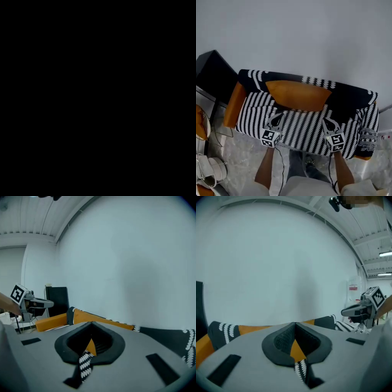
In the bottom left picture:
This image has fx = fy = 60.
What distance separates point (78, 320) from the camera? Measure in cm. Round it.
Looks like 49 cm.
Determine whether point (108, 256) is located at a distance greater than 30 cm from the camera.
yes
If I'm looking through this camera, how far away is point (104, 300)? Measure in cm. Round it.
About 55 cm from the camera.
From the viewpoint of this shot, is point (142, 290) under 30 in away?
yes
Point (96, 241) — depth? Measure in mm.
Around 504 mm.
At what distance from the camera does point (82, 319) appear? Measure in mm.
458 mm, roughly.
